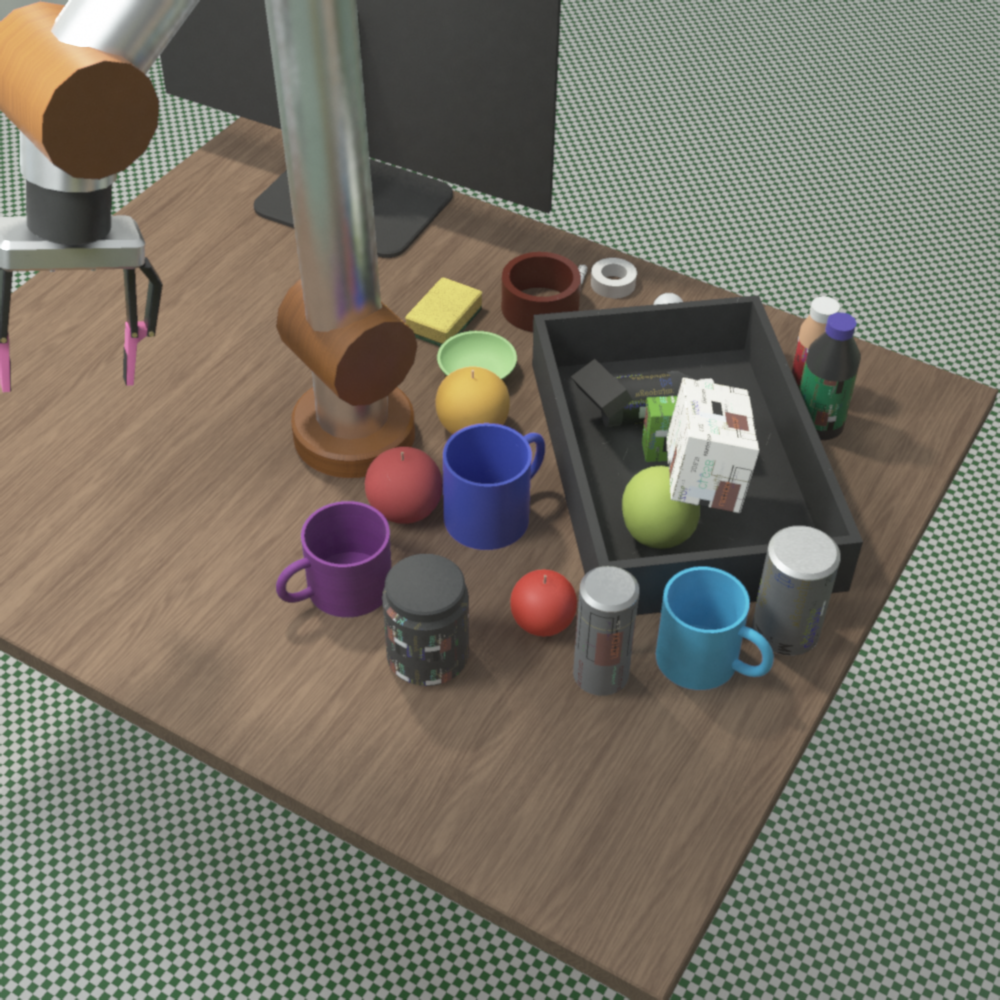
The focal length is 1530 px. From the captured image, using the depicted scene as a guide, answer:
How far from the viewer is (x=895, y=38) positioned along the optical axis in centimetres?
383.0

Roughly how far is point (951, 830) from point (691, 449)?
109.6 centimetres

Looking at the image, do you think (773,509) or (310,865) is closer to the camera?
(773,509)

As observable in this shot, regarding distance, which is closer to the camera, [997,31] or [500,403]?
[500,403]

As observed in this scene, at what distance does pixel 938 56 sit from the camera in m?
3.774

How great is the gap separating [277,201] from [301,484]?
49.8 cm

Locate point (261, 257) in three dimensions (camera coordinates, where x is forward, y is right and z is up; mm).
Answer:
(1897, -296, 301)

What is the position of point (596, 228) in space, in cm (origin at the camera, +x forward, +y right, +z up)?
(327.6, 20.7, 58.2)

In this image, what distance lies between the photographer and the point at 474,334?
5.801 ft

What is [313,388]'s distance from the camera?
1.617m

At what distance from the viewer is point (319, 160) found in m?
1.370

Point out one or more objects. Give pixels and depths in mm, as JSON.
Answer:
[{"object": "box", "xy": [711, 445], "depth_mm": 1452}]

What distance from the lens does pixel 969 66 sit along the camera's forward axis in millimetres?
3744

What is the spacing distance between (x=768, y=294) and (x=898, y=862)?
4.284ft

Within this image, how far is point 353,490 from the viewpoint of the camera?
64.02 inches

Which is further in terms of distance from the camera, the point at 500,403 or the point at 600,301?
the point at 600,301

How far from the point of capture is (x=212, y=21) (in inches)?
74.01

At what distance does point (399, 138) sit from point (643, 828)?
0.927m
